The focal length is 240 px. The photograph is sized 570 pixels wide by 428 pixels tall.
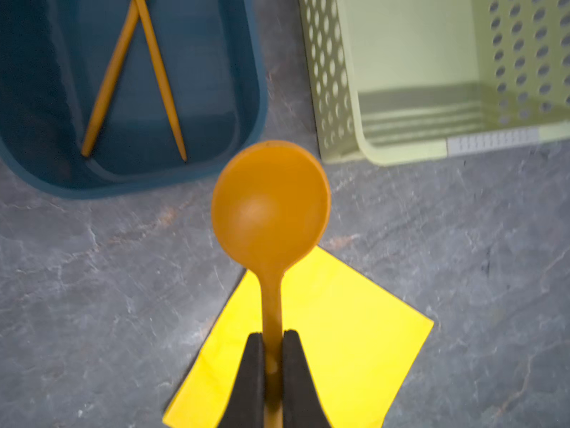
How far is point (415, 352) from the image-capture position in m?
0.27

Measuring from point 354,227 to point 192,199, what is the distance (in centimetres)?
16.0

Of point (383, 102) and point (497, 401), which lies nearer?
point (383, 102)

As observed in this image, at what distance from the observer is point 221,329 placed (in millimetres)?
220

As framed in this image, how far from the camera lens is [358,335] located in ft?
0.83

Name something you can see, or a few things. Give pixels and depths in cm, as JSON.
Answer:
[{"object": "blue tub", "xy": [256, 111], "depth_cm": 16.4}, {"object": "orange spoon", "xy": [270, 207], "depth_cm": 8.0}]

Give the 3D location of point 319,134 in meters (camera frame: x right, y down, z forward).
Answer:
(0.031, -0.069, 0.227)

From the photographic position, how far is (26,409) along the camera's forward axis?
18.8 cm

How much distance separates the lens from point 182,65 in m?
0.20

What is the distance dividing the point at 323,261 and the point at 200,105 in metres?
0.18

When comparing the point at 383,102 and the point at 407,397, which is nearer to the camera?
the point at 383,102

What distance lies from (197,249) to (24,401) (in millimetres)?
182

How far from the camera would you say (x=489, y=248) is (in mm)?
290

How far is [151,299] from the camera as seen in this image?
0.21 metres

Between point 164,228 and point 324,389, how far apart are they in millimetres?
213

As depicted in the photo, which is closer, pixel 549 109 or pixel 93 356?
pixel 93 356

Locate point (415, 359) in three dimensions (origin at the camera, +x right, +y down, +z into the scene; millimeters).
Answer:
(139, 146, 272)

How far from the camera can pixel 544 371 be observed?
314 millimetres
